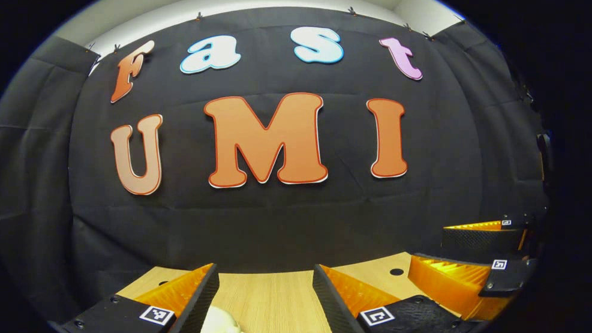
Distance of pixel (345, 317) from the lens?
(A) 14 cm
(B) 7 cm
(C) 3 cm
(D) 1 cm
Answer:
(B) 7 cm
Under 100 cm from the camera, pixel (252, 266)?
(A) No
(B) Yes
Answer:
(B) Yes
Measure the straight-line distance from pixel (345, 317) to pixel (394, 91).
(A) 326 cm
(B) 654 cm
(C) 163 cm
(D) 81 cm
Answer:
(D) 81 cm
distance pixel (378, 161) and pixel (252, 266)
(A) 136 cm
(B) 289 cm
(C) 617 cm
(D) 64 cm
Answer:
(D) 64 cm
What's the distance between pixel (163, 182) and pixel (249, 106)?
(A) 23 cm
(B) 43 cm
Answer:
(B) 43 cm
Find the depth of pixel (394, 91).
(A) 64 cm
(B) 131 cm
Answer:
(A) 64 cm
